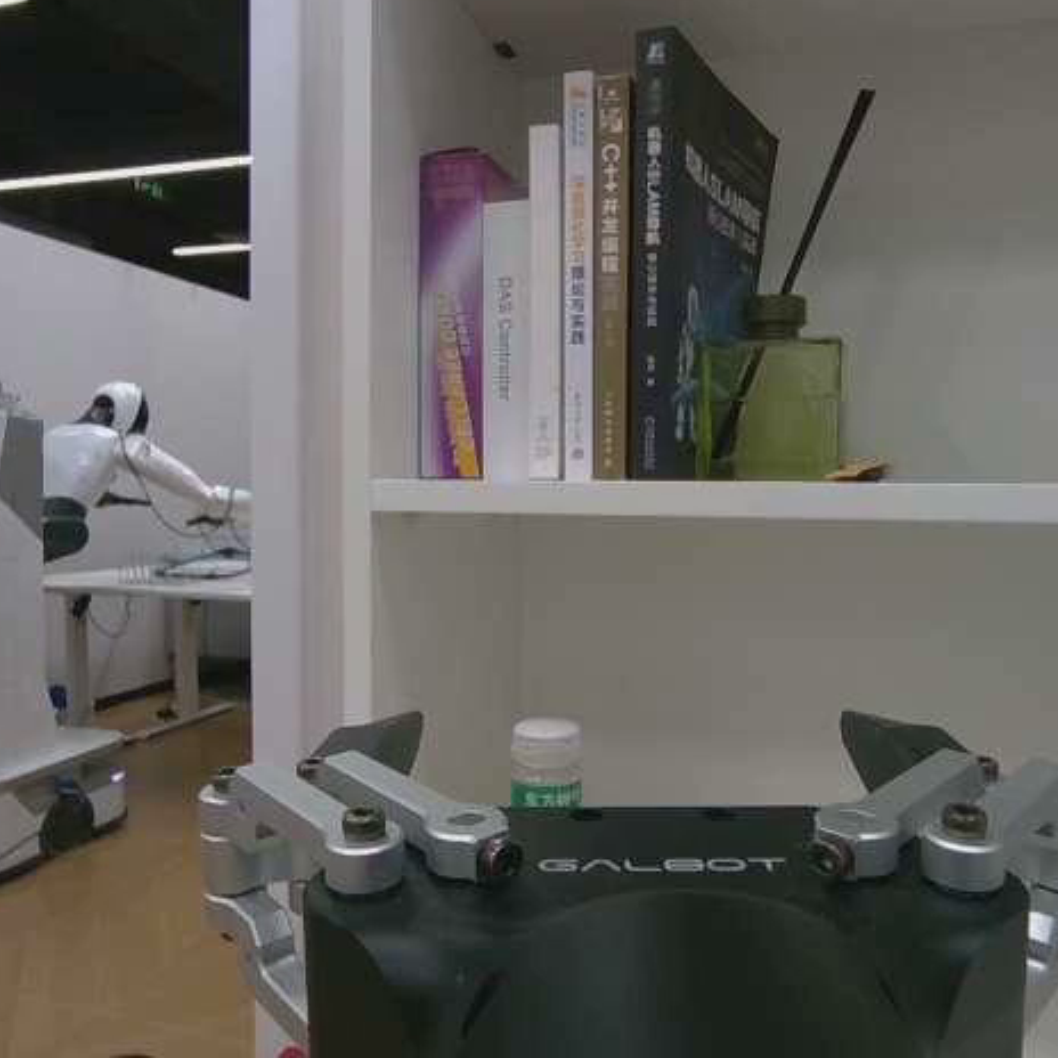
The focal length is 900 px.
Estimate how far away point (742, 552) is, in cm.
68.1
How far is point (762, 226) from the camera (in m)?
0.659
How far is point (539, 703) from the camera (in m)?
0.732
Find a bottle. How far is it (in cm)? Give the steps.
Location: (546, 744)
Edge pixels: (511, 762), (580, 762)
Span in the image = 580 - 511 = 69 px
True span ~ 3.9 cm
Distance = focal length * true span / span in the image = 900 * 3.9 / 69 = 50.9 cm
